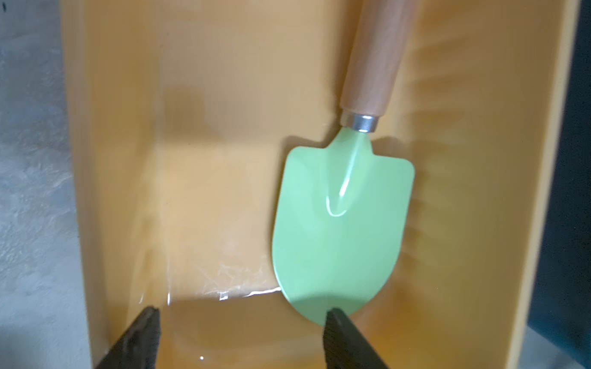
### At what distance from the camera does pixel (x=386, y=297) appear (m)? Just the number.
0.187

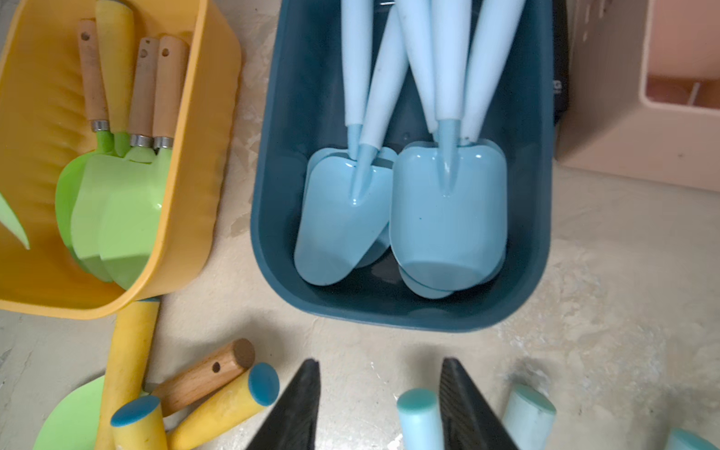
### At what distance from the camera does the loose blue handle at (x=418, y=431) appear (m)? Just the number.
0.181

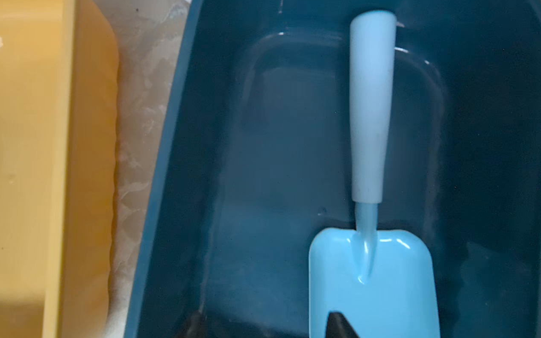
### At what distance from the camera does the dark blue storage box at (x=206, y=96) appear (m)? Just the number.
0.152

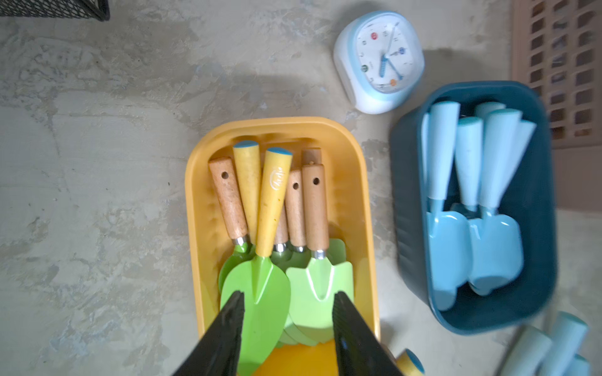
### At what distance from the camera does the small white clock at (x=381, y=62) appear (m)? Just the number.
0.230

